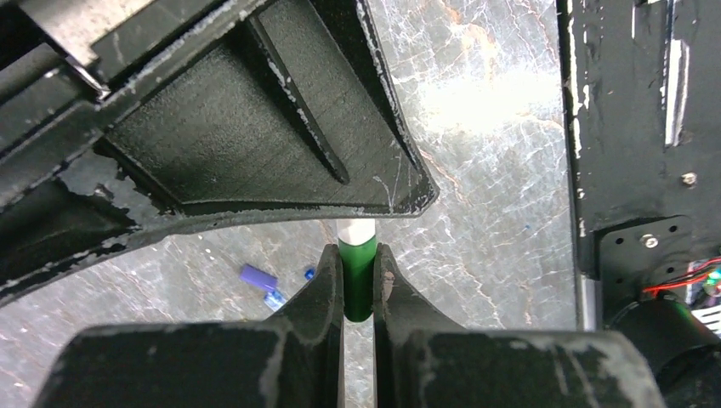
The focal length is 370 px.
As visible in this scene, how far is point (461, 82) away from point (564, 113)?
7.7 cm

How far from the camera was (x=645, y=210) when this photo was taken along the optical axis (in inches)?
11.19

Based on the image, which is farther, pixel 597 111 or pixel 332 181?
pixel 597 111

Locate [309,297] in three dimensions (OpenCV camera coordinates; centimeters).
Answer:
(-1.4, 2.3, 9.1)

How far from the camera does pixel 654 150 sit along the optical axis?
0.26m

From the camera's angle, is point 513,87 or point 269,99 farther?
point 513,87

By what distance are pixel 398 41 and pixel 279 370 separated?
239mm

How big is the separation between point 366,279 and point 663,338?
0.941ft

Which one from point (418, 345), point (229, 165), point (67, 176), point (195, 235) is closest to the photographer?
point (418, 345)

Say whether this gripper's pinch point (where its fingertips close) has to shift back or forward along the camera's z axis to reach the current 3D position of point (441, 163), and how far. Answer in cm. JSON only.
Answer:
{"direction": "forward", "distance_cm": 12.2}

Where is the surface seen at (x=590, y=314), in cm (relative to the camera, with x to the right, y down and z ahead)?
(20.4, 10.0, 33.1)

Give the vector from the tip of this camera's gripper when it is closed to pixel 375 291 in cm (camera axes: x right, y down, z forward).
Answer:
(0.4, 0.4, -5.4)

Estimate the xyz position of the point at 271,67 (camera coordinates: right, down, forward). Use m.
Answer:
(-0.019, -0.028, 0.073)

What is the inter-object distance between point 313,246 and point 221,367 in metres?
0.27

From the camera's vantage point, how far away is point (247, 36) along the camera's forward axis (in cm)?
6.9

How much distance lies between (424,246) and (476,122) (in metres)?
0.10

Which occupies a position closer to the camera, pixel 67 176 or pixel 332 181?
pixel 67 176

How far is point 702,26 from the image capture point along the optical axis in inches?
9.04

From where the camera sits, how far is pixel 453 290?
32.0 cm

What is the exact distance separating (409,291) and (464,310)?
25.8 cm

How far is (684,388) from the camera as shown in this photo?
0.23 m

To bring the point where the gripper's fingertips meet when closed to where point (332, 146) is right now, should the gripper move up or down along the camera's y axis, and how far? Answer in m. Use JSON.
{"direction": "up", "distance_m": 0.034}

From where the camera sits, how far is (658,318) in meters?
0.28

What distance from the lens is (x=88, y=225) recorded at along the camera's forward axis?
0.06 meters

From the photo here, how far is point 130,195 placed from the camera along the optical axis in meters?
0.07

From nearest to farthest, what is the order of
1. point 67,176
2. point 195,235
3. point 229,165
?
point 67,176
point 229,165
point 195,235

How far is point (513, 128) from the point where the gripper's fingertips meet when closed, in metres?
0.17
